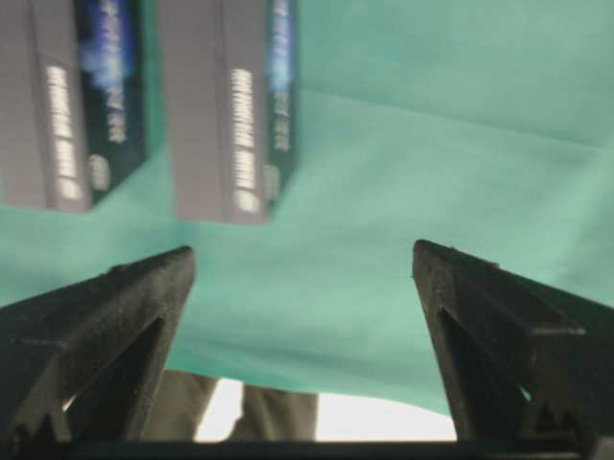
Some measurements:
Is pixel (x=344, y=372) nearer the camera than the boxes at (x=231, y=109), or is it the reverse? Closer: the boxes at (x=231, y=109)
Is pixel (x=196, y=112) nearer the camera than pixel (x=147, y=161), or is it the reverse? Closer: pixel (x=196, y=112)
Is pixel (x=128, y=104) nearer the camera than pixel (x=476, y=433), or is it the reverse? Closer: pixel (x=476, y=433)
